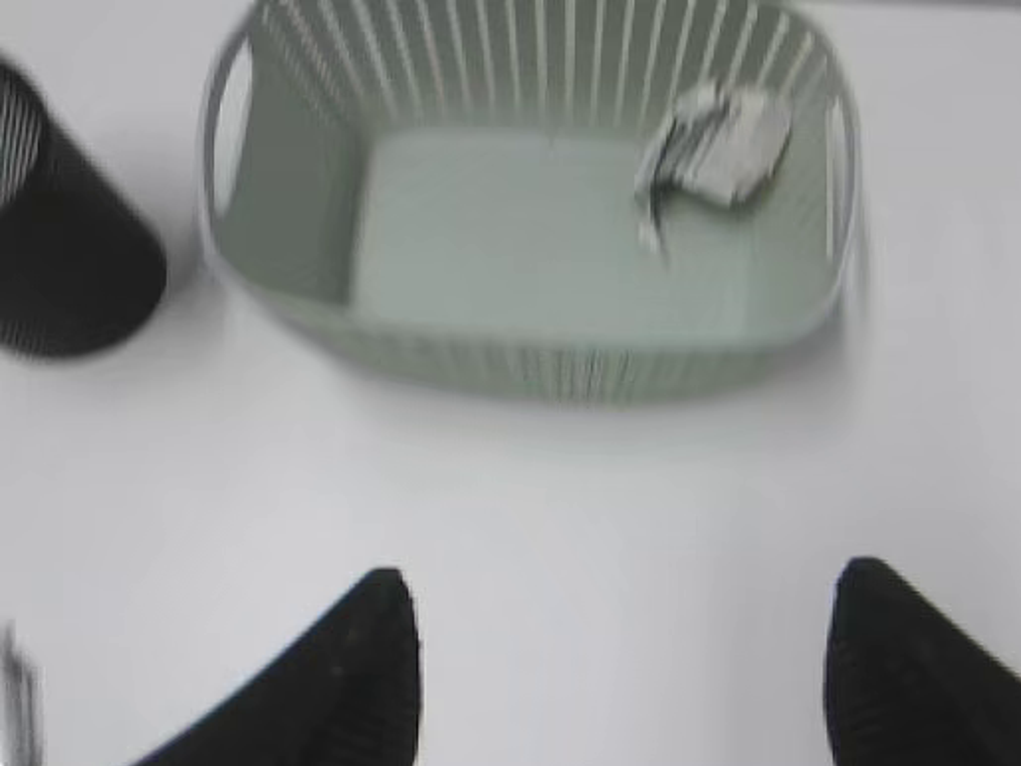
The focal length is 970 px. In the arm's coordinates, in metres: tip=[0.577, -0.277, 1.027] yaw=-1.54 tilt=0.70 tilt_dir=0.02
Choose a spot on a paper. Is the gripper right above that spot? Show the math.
Paper: pixel (716, 141)
Going straight down, the gripper lands at: (612, 691)
Offset right in the picture: about 0.039 m
Offset up in the picture: about 0.198 m
Picture right, in the arm's axes = (cos(yaw), sin(yaw)) = (cos(-1.54), sin(-1.54)) = (0.031, -1.000)
Picture up, in the arm's axes = (-sin(yaw), cos(yaw)) = (1.000, 0.031)
Move = offset right * picture right + offset up * picture up = 0.039 * (0.031, -1.000) + 0.198 * (1.000, 0.031) = (0.199, -0.033) m
Target = tip + move = (0.577, -0.277) + (0.199, -0.033) = (0.776, -0.310) m
Distance to move = sqrt(0.199^2 + (-0.033)^2) = 0.202 m
Lined up (within 0.02 m)? 0.202 >= 0.02, so no
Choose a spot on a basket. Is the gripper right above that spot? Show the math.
Basket: pixel (526, 358)
Going straight down, the gripper lands at: (612, 691)
Offset right in the picture: about -0.028 m
Offset up in the picture: about 0.101 m
Picture right, in the arm's axes = (cos(yaw), sin(yaw)) = (cos(-1.54), sin(-1.54)) = (0.031, -1.000)
Picture up, in the arm's axes = (-sin(yaw), cos(yaw)) = (1.000, 0.031)
Move = offset right * picture right + offset up * picture up = -0.028 * (0.031, -1.000) + 0.101 * (1.000, 0.031) = (0.100, 0.031) m
Target = tip + move = (0.577, -0.277) + (0.100, 0.031) = (0.677, -0.246) m
Distance to move = sqrt(0.100^2 + 0.031^2) = 0.105 m
Lined up (within 0.02 m)? 0.105 >= 0.02, so no
